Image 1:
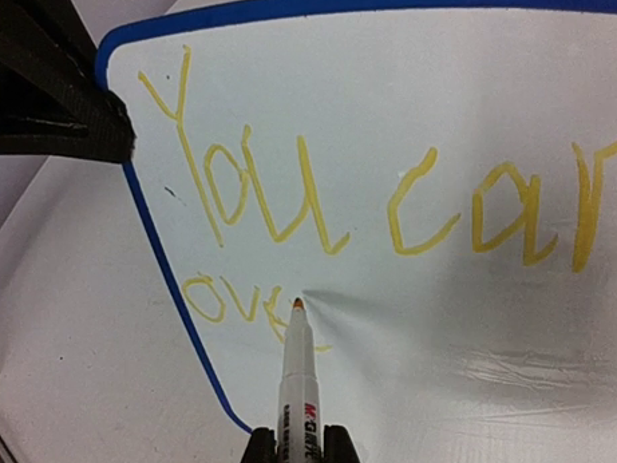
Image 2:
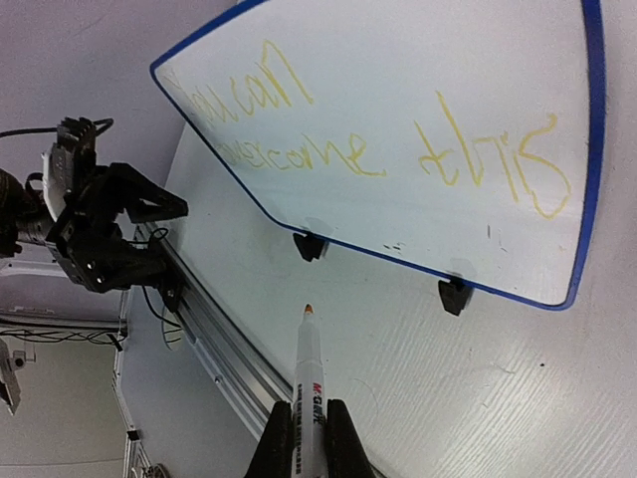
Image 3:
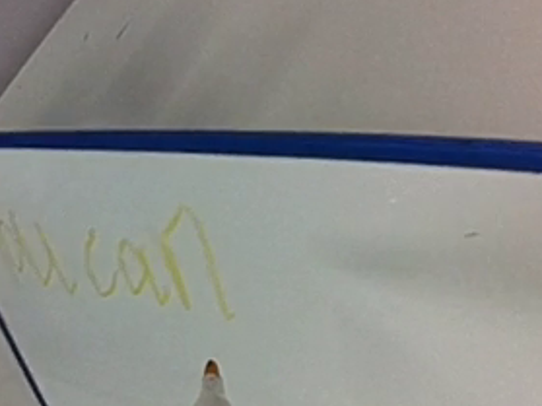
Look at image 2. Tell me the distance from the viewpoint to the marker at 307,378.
10.2 cm
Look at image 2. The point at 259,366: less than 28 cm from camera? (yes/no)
no
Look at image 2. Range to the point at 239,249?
46.7 cm
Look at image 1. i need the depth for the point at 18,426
33.0 cm
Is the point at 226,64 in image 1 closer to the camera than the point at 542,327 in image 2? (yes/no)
yes
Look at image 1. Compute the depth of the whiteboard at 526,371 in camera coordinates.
12.3 cm
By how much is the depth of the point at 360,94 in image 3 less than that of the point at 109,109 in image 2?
13.6 cm
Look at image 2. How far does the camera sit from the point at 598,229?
17.7 cm
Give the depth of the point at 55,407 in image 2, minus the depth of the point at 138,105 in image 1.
86.8 cm
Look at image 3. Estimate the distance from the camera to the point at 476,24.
44.5 cm
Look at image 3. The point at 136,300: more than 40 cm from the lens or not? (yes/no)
no
